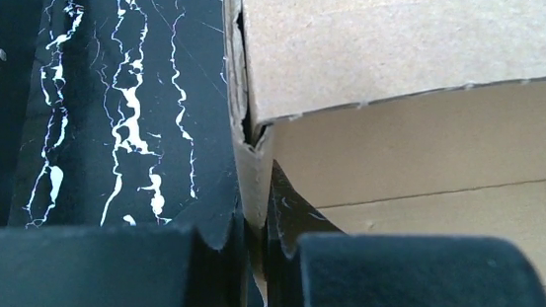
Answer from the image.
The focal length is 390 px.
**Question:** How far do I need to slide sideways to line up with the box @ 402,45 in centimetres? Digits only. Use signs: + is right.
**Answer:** 2.6

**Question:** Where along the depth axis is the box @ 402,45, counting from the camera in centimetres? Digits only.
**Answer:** 6.8

